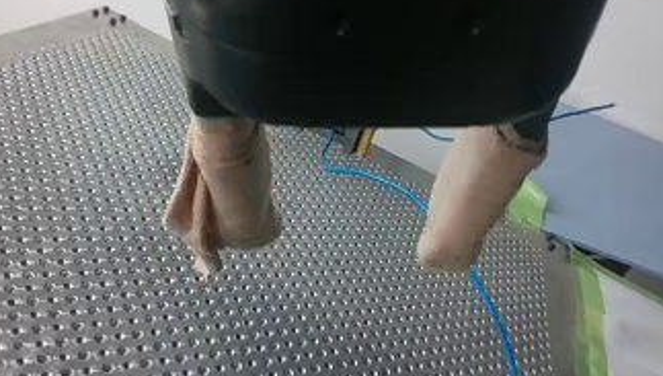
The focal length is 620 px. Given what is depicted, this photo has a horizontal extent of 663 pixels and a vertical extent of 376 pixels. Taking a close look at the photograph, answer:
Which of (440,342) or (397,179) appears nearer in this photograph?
(440,342)

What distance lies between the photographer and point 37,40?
0.817 m

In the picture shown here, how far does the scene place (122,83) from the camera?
0.816 meters

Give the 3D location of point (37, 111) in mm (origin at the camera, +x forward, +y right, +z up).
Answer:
(683, -323, 84)

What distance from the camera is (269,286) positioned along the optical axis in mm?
602

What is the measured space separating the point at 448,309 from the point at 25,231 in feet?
1.421

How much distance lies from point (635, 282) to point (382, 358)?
0.559 metres

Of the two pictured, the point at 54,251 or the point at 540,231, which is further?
the point at 540,231

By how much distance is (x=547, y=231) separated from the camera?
37.69 inches

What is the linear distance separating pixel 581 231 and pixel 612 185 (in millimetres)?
190

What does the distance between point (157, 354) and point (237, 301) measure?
0.334 feet

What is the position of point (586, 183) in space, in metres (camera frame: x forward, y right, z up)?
(1.101, 0.444, 0.007)

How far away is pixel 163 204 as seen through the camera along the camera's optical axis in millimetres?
639

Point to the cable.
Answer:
[391, 181]

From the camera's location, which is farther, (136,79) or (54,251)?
(136,79)

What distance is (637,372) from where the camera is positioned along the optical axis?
2.436 feet

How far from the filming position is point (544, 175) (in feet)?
3.558

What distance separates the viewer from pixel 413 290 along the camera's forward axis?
27.33 inches
